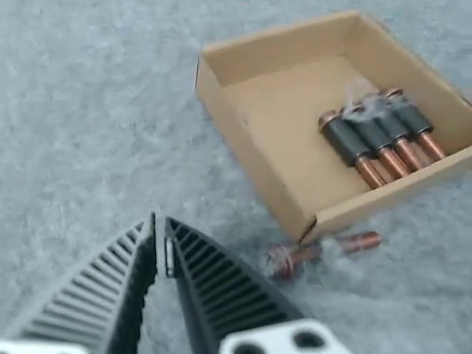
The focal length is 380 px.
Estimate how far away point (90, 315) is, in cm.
8.2
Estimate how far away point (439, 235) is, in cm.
22.9
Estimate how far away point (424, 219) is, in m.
0.23
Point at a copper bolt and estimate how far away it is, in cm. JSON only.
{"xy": [404, 149], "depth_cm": 25.7}
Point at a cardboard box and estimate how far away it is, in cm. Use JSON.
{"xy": [265, 85], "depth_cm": 29.6}
